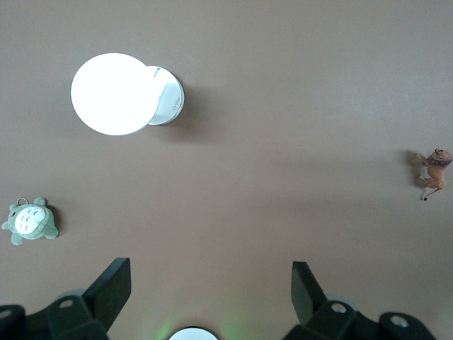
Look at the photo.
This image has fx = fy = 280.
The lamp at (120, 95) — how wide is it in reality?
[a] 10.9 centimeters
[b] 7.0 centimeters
[a] 10.9 centimeters
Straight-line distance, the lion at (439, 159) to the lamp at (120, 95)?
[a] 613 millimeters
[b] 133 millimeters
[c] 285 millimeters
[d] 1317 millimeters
[a] 613 millimeters
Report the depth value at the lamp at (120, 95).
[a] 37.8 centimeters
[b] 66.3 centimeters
[a] 37.8 centimeters
